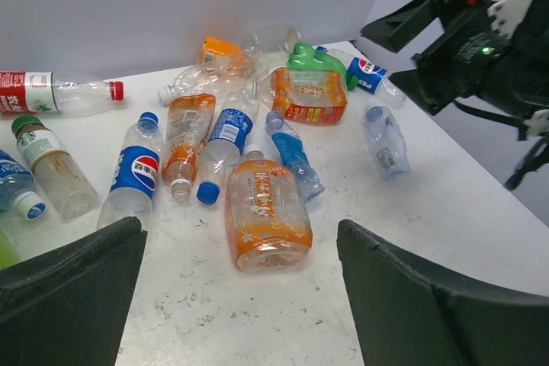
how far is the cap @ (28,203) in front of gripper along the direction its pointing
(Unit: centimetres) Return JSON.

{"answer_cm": 15}

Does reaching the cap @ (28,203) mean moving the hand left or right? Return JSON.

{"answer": "left"}

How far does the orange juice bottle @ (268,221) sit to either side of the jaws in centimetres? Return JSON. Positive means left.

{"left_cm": -3}

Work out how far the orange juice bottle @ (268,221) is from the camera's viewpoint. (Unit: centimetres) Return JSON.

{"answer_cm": 42}

